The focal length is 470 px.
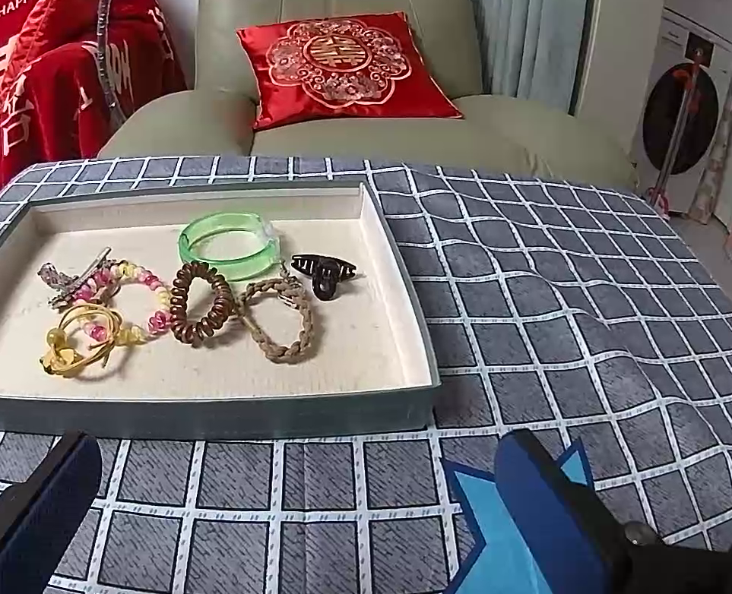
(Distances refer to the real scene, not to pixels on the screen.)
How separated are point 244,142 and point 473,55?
0.801 metres

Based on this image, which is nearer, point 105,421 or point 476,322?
point 105,421

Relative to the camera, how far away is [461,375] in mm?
267

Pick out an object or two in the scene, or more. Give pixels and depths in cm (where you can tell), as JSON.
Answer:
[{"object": "silver hair clip", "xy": [68, 282], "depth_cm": 27.5}, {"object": "green bangle", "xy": [226, 245]}, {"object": "bead bracelet", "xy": [137, 284]}, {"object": "brown coil hair tie", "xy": [199, 304]}, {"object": "shallow grey tray", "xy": [172, 418], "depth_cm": 19.6}, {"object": "gold ring bracelet", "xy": [80, 345]}]

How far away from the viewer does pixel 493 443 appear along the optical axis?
0.763ft

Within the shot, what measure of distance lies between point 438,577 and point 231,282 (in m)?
0.222

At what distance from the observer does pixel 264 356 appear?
0.258 metres

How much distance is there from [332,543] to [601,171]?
80.3 cm

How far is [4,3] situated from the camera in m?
0.940

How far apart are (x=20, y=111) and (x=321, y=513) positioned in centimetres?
92.0

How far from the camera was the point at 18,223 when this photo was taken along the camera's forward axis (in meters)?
0.297

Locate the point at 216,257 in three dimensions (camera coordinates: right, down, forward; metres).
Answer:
(-0.107, -0.029, 0.324)

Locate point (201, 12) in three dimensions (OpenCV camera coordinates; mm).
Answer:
(-415, -778, 1039)

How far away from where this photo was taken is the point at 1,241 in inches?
10.80

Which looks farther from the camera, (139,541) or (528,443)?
(139,541)

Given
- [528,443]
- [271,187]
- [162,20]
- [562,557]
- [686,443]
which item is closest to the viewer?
[562,557]

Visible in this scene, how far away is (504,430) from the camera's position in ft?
0.786

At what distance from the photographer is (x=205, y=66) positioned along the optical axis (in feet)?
3.447
